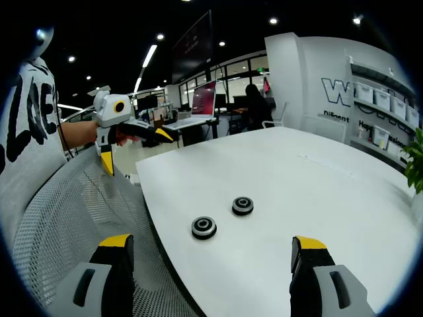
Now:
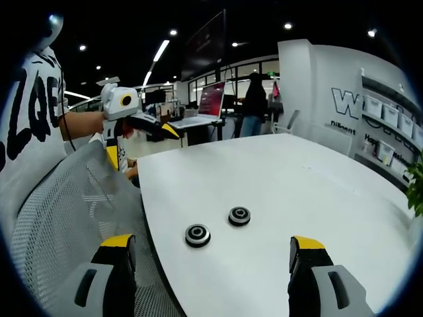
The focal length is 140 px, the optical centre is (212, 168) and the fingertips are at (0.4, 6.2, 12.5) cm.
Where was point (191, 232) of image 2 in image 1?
[197, 225]
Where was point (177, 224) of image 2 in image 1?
[182, 218]
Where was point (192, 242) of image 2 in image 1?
[198, 234]
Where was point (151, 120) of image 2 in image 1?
[144, 126]
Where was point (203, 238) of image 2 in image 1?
[209, 229]
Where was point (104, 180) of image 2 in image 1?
[102, 185]
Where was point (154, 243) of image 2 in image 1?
[161, 239]
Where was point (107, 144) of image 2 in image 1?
[101, 150]
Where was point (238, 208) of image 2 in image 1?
[241, 198]
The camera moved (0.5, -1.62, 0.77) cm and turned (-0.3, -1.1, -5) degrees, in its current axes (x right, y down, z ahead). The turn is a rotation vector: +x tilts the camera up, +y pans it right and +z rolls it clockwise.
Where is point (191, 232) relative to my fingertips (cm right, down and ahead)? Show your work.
In image 1: (197, 225)
Lens distortion: small
With the camera's turn undone = (197, 225) rotated by (0.3, 1.1, 5) degrees = (195, 223)
Parallax in y = 223 - 232 = -9 px, too small to triangulate
Estimated depth: about 22.1 cm
Right of the camera: about -3.7 cm
Down from the camera: about 11.1 cm
From the fingertips = (right, down, depth) - fingertips = (-3.7, 11.1, 22.1) - (0.4, 6.2, 12.5) = (-4.1, 4.9, 9.6) cm
Is that point where the fingertips would close? no
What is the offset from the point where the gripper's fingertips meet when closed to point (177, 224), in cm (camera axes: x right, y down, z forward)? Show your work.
In image 1: (182, 218)
Lens distortion: small
With the camera's turn undone = (182, 218) rotated by (0.3, 1.1, 5) degrees = (181, 214)
Parallax in y = 214 - 224 = -10 px
Pixels from centre = 214 - 168 = 46 px
Depth = (focal length * move down - pixels from centre * move ahead) / parallax = (140 * (-1.62) - 46 * 0.77) / (-10) = (-226.8 - 35.42) / (-10) = -262.22 / (-10) = 26.2 cm
Right of the camera: about -7.1 cm
Down from the camera: about 11.4 cm
From the fingertips = (right, down, depth) - fingertips = (-7.1, 11.4, 26.2) - (0.4, 6.2, 12.5) = (-7.5, 5.2, 13.7) cm
Is that point where the fingertips would close? no
